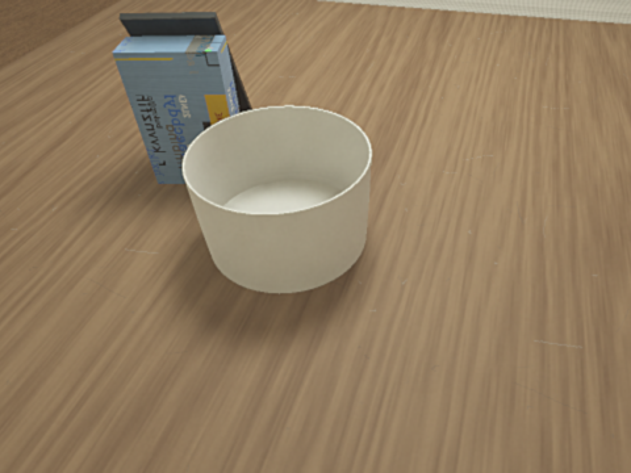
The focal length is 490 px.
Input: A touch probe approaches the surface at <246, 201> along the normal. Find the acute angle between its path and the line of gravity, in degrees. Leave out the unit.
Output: 0
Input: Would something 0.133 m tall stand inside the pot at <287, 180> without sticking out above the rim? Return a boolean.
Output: False
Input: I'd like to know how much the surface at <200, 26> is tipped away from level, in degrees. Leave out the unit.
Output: 61
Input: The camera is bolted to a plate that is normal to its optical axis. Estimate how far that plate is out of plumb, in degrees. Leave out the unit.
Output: 44
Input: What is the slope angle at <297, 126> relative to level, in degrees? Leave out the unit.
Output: 89
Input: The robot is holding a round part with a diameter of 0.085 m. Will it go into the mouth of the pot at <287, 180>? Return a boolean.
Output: True
